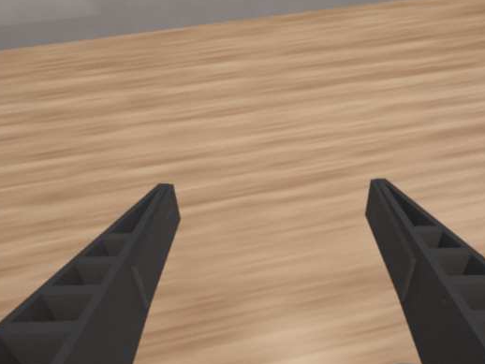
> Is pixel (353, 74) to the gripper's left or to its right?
From what I can see, right.
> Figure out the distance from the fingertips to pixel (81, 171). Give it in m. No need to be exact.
My estimate: 0.08 m.
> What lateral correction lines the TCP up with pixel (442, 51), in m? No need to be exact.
Just about 0.08 m right.
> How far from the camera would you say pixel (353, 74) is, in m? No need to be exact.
Roughly 0.14 m from the viewpoint.
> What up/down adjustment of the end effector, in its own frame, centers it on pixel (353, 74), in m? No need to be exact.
Go 0.03 m up.
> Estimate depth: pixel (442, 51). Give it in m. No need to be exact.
About 0.15 m.
